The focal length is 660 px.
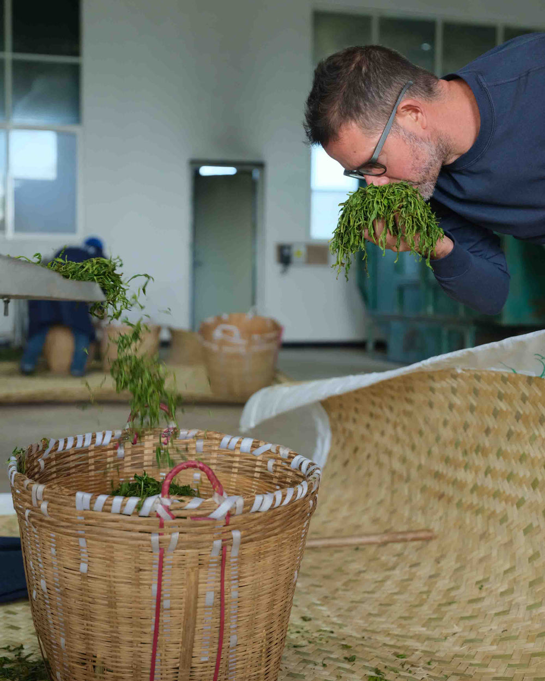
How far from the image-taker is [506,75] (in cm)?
128

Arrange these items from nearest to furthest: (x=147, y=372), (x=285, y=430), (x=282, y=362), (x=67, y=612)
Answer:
(x=67, y=612) → (x=147, y=372) → (x=285, y=430) → (x=282, y=362)

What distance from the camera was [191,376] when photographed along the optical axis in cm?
463

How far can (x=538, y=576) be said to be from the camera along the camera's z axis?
144cm

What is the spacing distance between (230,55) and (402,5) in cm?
191

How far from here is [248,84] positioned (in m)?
6.75

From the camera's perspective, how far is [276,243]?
22.8 feet

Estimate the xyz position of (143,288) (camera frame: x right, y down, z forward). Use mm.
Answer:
(-223, -90, 1138)

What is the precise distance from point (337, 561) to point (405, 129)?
3.47ft

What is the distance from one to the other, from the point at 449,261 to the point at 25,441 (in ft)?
7.45

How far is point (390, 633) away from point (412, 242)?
779 millimetres

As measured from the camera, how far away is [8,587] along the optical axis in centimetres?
136

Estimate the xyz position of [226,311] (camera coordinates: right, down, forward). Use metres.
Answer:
(-0.51, -0.32, 7.27)

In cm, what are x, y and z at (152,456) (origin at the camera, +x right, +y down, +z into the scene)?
(-23, 22, 126)

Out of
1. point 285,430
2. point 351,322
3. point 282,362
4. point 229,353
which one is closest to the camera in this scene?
point 285,430

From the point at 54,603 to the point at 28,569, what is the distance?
3.0 inches

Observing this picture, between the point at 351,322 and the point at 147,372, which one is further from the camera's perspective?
the point at 351,322

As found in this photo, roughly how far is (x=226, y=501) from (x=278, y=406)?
3.78ft

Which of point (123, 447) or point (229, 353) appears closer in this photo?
point (123, 447)

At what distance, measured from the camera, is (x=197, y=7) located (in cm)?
660

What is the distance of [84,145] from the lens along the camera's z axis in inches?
259

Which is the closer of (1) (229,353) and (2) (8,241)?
(1) (229,353)

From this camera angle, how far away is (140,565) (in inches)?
33.2
